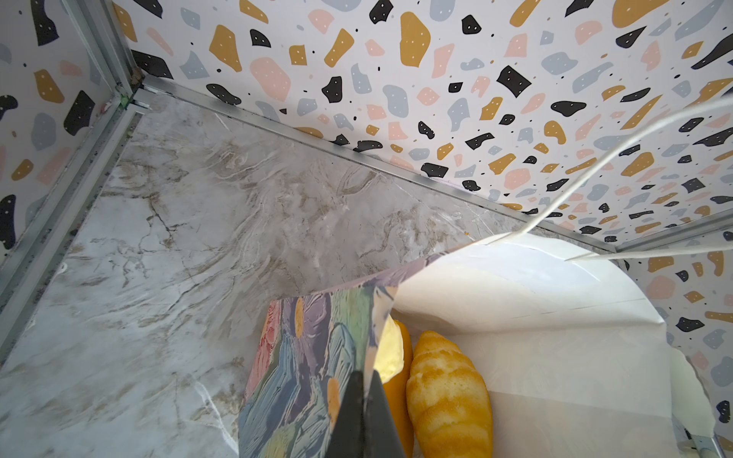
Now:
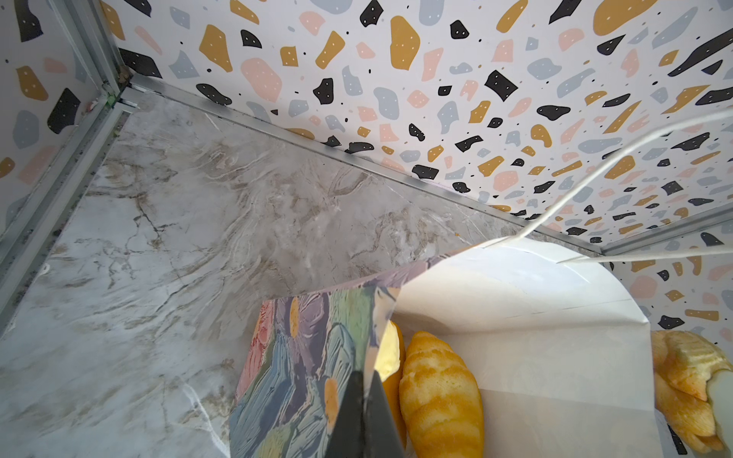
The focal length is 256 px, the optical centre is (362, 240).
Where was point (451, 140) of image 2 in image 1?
[461, 137]
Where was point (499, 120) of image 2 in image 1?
[512, 117]
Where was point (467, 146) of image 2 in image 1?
[478, 143]
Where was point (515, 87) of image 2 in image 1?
[529, 83]
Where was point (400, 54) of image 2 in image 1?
[410, 51]
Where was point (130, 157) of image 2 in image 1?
[143, 158]
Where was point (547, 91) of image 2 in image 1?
[562, 86]
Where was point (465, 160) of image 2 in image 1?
[475, 158]
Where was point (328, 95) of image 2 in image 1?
[337, 93]
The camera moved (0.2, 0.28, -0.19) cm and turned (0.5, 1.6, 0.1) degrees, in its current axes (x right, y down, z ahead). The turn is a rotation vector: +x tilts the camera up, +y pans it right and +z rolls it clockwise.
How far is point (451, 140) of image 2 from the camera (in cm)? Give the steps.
Match in image 1: (461, 137)
Lens distortion: small
Corrected for the turn = (461, 137) rotated by (-0.5, -1.6, -0.1) degrees = (452, 140)
Disparity in x = 452 - 451 = 1 px, too small to triangulate
Depth ~ 46.9 cm
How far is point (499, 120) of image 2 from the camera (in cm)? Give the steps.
Match in image 1: (512, 117)
Lens distortion: small, but non-square pixels can throw off triangulation
Depth ~ 43.0 cm
